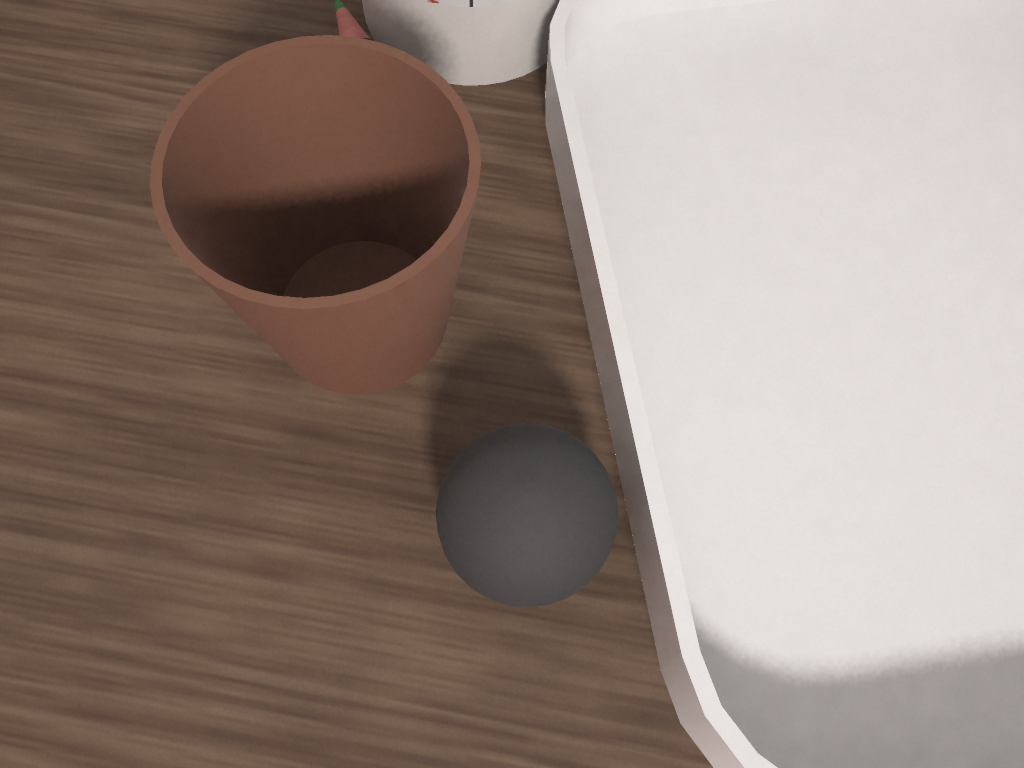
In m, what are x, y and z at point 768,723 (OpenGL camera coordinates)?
(0.074, -0.098, -0.272)

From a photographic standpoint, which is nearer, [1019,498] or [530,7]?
[1019,498]

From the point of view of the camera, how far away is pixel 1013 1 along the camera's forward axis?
38.0cm

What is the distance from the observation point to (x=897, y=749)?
0.270 m

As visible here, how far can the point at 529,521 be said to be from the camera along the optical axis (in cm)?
24.5

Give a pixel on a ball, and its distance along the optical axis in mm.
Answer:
(527,515), 245 mm

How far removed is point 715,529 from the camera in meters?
0.294

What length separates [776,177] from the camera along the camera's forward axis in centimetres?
34.6

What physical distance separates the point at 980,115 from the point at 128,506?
1.100 feet

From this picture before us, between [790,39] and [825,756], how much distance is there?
263mm

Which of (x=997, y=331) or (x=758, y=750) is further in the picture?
(x=997, y=331)

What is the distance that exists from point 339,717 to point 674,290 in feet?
0.576

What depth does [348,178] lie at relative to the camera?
30.5cm

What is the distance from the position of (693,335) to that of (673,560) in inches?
3.60

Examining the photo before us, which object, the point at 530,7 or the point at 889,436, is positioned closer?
the point at 889,436

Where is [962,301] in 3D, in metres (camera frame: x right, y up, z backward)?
(0.156, 0.029, -0.327)

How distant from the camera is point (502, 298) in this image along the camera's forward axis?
32.8cm

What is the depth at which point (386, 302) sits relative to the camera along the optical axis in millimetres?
238
